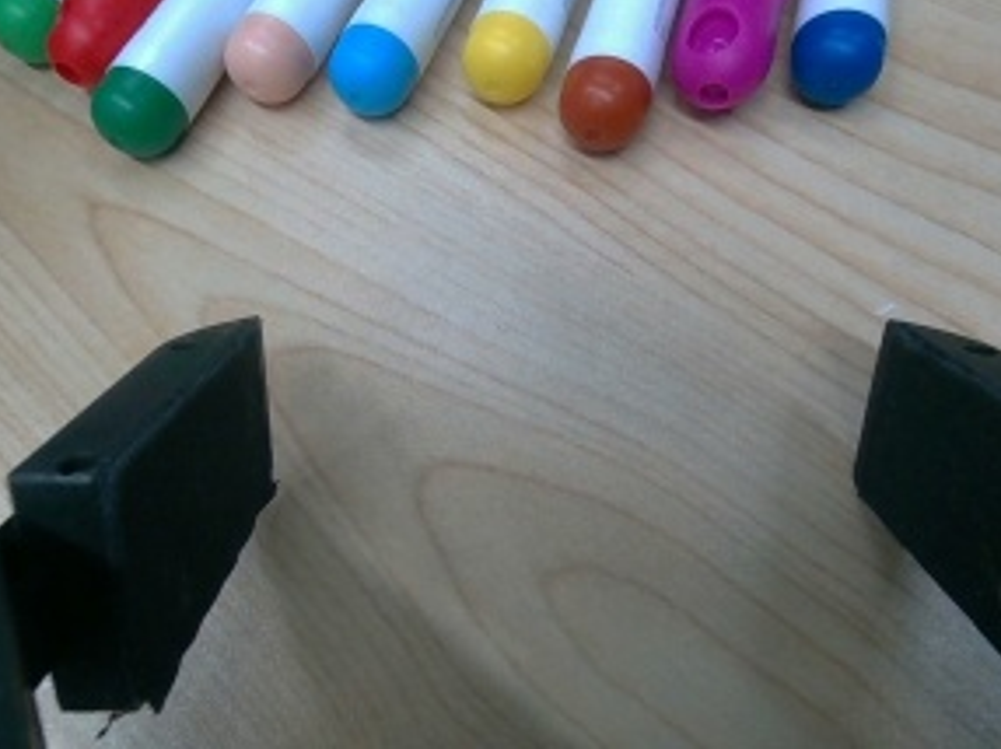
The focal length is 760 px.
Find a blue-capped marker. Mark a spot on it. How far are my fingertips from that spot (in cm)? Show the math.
Where the fingertips would meet: pixel (548, 372), depth ≈ 11.2 cm
Blue-capped marker: pixel (838, 54), depth ≈ 12.4 cm
Forward = object depth − fingertip depth = 12.4 − 11.2 = 1.2 cm
Right of the fingertips ≈ 4.9 cm
Down from the fingertips ≈ -5.1 cm
Total distance = √(forward² + right² + down²) = √(1.2² + 4.9² + (-5.1)²) = 7.2 cm
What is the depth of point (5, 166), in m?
0.136
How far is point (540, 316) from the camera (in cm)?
11.6
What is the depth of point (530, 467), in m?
0.105
